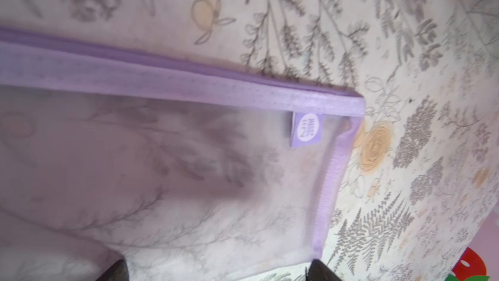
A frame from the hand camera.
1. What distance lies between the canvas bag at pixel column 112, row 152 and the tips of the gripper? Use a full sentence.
The gap between the jaw tips and the canvas bag at pixel column 112, row 152 is about 68 mm.
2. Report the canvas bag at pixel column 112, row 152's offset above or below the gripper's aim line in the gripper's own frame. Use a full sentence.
The up/down move of the end effector in its own frame that lines it up with the canvas bag at pixel column 112, row 152 is 54 mm up.
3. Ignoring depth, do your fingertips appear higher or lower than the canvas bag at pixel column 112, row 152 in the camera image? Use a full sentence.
In the camera image, the fingertips appear lower than the canvas bag at pixel column 112, row 152.
